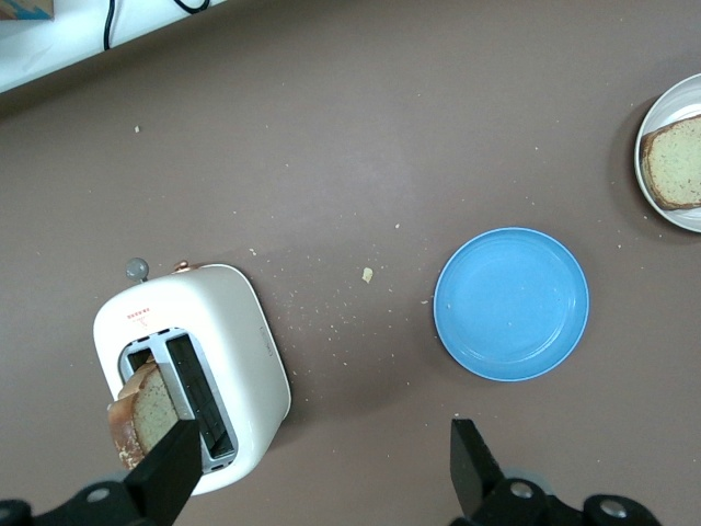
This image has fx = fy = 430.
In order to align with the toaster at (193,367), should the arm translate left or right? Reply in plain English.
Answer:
Left, no doubt.
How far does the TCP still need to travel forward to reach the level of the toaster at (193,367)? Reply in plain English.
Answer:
10.7 in more.
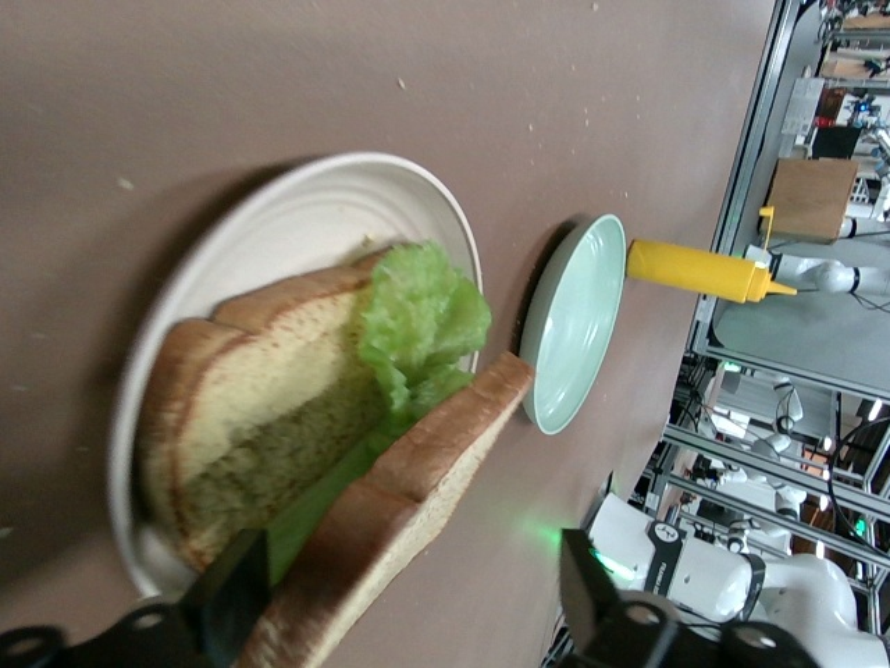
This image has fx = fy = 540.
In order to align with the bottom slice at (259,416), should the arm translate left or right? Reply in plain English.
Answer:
Left, no doubt.
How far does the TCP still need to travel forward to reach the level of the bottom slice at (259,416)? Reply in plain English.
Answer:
1.3 in more.
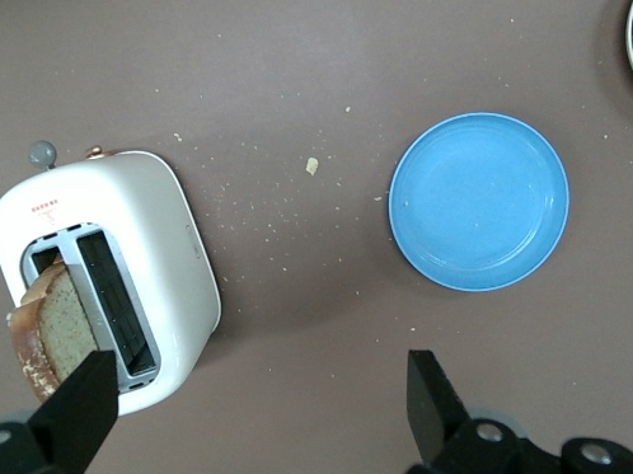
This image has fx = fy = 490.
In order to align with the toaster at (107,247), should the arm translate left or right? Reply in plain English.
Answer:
Left, no doubt.
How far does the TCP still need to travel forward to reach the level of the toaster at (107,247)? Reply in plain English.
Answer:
10.3 in more.
